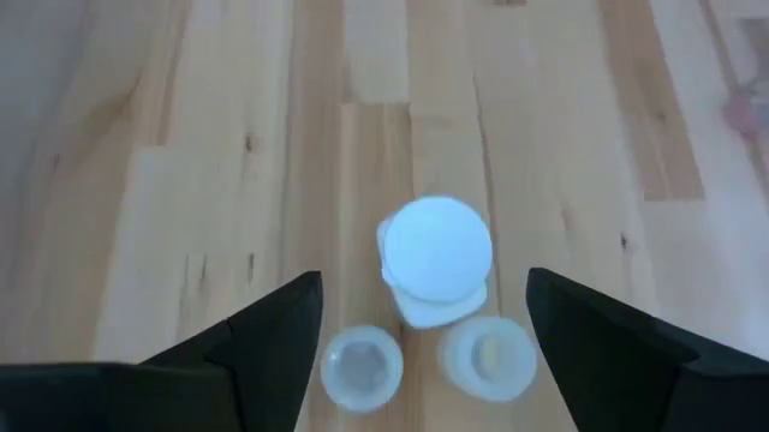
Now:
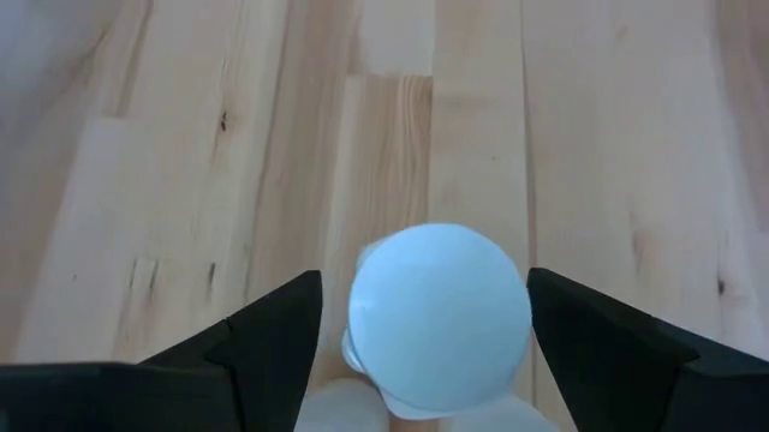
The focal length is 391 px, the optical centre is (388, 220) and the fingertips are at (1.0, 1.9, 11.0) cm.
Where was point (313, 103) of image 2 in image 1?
[318, 127]
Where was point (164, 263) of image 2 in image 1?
[211, 255]
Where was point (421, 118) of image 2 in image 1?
[403, 135]
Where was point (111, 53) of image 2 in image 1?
[147, 93]
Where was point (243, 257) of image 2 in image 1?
[275, 247]
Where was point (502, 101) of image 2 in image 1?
[463, 119]
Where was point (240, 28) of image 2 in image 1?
[254, 69]
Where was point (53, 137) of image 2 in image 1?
[105, 164]
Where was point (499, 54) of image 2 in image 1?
[457, 84]
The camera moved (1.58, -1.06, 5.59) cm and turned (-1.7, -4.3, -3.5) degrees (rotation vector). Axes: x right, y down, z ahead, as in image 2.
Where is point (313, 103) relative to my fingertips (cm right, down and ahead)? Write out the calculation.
Match in image 1: (318, 127)
Lens distortion: small
Without the rotation = (318, 127) rotated by (1.7, 4.3, 3.5) degrees = (354, 112)
Disparity in x = 354 − 313 = 41 px
Pixels from centre = 354 − 388 = -34 px
Depth = (focal length × move right − pixels from centre × move ahead) ÷ disparity = (391 × 1.58 − (-34) × 5.59) ÷ 41 = (617.78 − (-190.06)) ÷ 41 = 807.84 ÷ 41 = 19.7 cm
Right of the camera = (x − centre x) × depth ÷ focal length = (313 − 388) × 19.7 ÷ 391 = -3.8 cm
Down from the camera = (y − centre y) × depth ÷ focal length = (103 − 220) × 19.7 ÷ 391 = -5.9 cm
Offset = (right, down, depth) − fingertips = (-3.8, -5.9, 19.7) − (1.0, 1.9, 11.0) = (-4.8, -7.8, 8.7) cm
Between the fingers? no
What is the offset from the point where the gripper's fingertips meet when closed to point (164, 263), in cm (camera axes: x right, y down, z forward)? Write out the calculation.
Match in image 1: (211, 255)
Lens distortion: small
Without the rotation = (211, 255) rotated by (1.7, 4.3, 3.5) degrees = (244, 233)
Disparity in x = 244 − 164 = 80 px
Pixels from centre = 244 − 388 = -144 px
Depth = (focal length × move right − pixels from centre × move ahead) ÷ disparity = (391 × 1.58 − (-144) × 5.59) ÷ 80 = (617.78 − (-804.96)) ÷ 80 = 1422.74 ÷ 80 = 17.8 cm
Right of the camera = (x − centre x) × depth ÷ focal length = (164 − 388) × 17.8 ÷ 391 = -10.2 cm
Down from the camera = (y − centre y) × depth ÷ focal length = (263 − 220) × 17.8 ÷ 391 = 2.0 cm
Offset = (right, down, depth) − fingertips = (-10.2, 2.0, 17.8) − (1.0, 1.9, 11.0) = (-11.2, 0.1, 6.8) cm
Between the fingers? no
